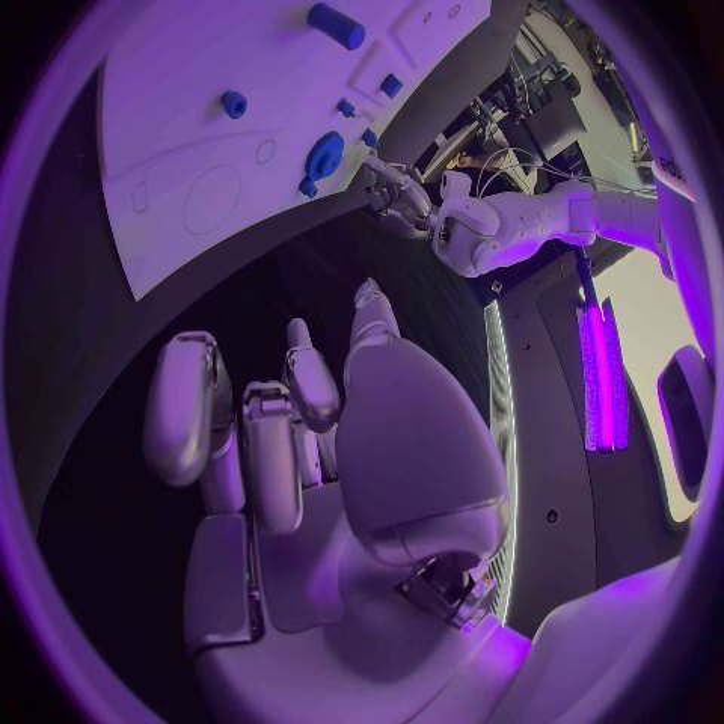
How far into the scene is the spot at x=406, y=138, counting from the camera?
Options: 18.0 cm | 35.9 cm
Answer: 35.9 cm
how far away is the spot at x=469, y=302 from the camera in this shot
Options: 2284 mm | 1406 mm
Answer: 2284 mm
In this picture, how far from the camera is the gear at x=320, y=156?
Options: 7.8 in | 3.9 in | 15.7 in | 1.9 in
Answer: 7.8 in
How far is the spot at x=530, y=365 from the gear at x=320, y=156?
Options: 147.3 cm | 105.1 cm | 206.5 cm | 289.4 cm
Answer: 206.5 cm
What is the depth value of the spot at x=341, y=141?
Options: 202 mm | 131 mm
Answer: 202 mm
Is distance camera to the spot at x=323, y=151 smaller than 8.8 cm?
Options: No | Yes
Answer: No
